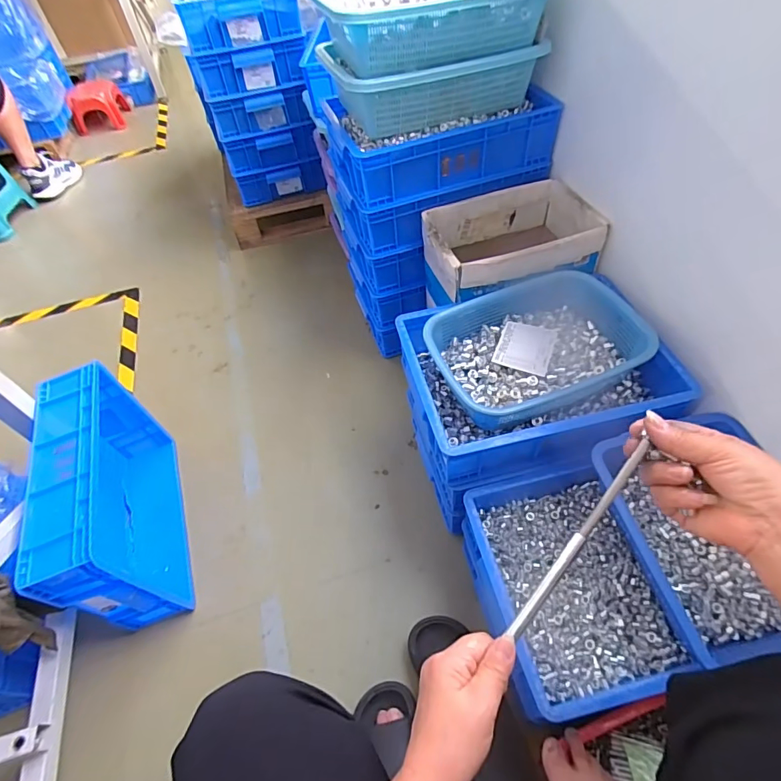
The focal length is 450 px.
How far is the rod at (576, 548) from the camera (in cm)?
36.9
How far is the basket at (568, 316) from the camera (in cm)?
77.4
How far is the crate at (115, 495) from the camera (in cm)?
82.5
